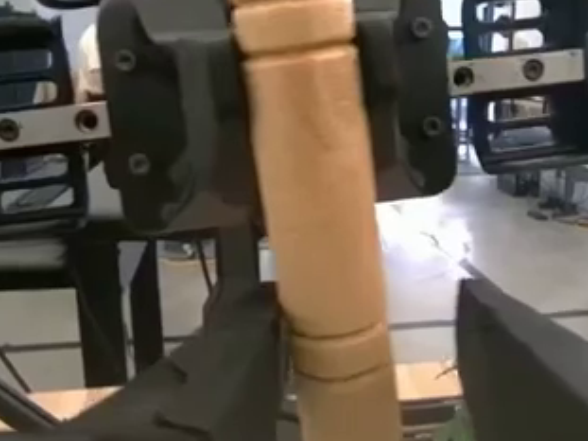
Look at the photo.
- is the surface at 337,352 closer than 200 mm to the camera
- yes
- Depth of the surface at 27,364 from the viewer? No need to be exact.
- 2600 mm
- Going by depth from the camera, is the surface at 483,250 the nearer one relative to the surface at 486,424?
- no
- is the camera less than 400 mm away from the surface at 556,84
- yes
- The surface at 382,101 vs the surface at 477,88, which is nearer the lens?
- the surface at 382,101
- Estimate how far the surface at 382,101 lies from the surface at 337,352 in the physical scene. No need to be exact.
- 39 mm
